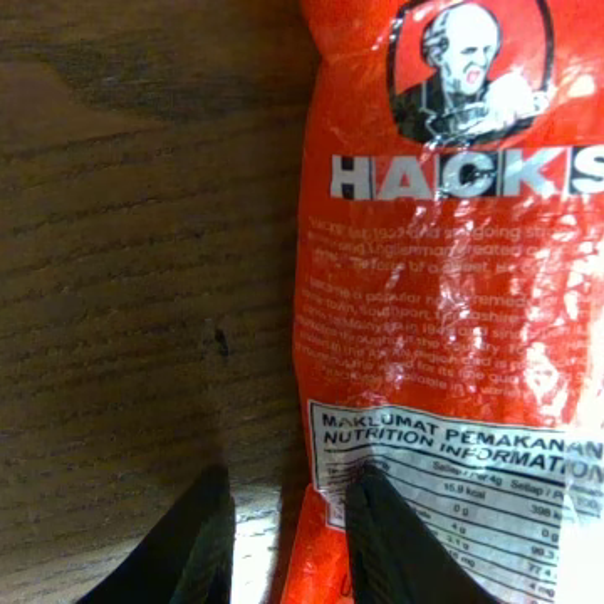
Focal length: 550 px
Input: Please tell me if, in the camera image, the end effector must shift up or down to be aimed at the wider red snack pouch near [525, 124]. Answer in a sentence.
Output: Shift up, then it points at the wider red snack pouch near [525, 124].
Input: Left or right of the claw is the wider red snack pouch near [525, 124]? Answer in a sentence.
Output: I'd say right.
